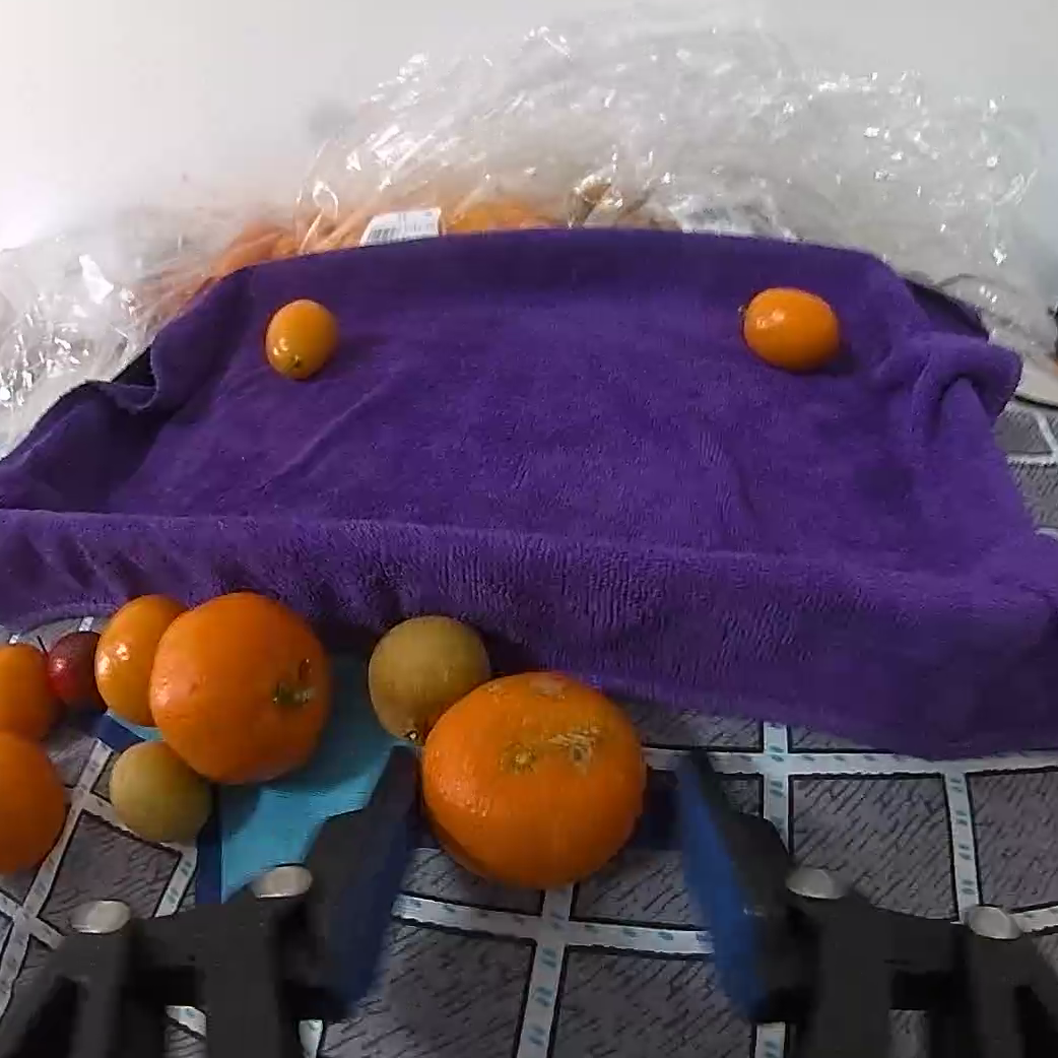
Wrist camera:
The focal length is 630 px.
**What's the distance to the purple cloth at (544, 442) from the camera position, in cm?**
Roughly 19.2 cm from the viewpoint.

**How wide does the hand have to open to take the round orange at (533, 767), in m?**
Probably around 0.038 m.

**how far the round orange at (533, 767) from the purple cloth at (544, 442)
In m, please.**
Roughly 0.121 m.

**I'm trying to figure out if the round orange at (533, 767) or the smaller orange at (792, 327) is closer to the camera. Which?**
Looks like the round orange.

